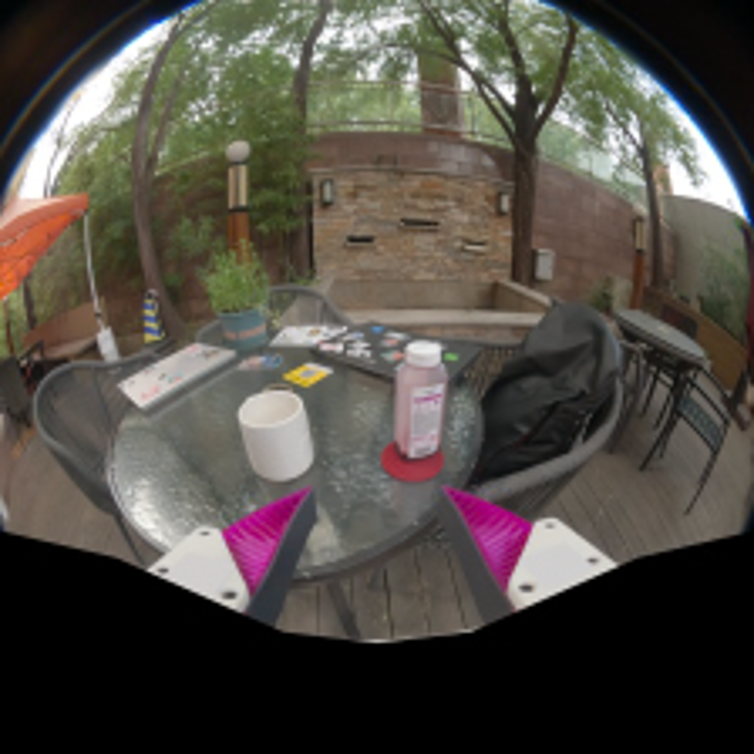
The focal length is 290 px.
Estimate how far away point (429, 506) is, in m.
0.332
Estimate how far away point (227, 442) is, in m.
0.426
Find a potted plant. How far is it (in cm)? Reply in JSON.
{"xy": [237, 287], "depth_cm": 69.4}
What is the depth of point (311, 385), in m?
0.597
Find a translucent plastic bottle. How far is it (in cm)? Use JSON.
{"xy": [422, 378], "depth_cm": 35.5}
